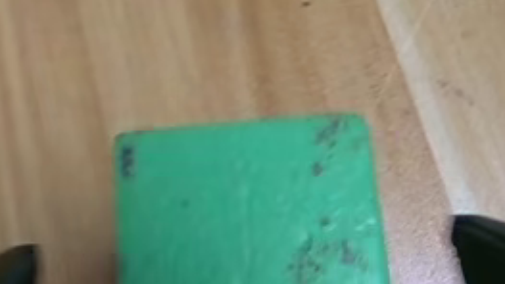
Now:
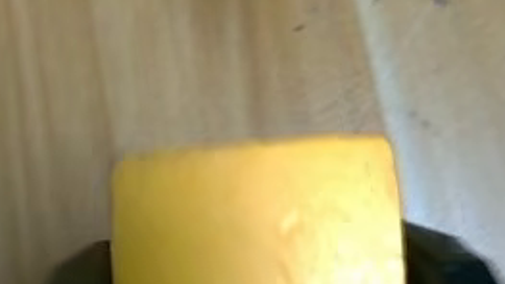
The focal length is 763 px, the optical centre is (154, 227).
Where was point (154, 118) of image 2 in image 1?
[153, 112]
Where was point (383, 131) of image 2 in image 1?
[411, 104]
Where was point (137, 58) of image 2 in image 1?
[130, 52]
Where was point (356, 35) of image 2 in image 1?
[369, 6]
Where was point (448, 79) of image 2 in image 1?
[478, 43]
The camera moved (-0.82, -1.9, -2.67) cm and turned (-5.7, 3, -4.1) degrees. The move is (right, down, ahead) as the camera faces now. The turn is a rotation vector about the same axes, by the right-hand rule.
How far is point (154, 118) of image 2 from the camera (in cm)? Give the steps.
Same point in image 1: (153, 112)
Lens distortion: small
Corrected for the turn = (153, 112) rotated by (5.7, -3, 4.1) degrees = (124, 32)
Shift in y = 32 − 118 = -86 px
Pixels from centre = 32 − 227 = -195 px
Depth = (focal length × move down − pixels from centre × move ahead) ÷ shift = (763 × (-1.9) − (-195) × (-2.67)) ÷ (-86) = (-1449.7 − 520.65) ÷ (-86) = -1970.35 ÷ (-86) = 22.9 cm
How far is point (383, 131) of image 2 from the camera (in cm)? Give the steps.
Same point in image 1: (411, 104)
Lens distortion: small
Corrected for the turn = (411, 104) rotated by (5.7, -3, 4.1) degrees = (383, 45)
Shift in y = 45 − 131 = -86 px
Pixels from centre = 45 − 227 = -182 px
Depth = (focal length × move down − pixels from centre × move ahead) ÷ shift = (763 × (-1.9) − (-182) × (-2.67)) ÷ (-86) = (-1449.7 − 485.94) ÷ (-86) = -1935.64 ÷ (-86) = 22.5 cm
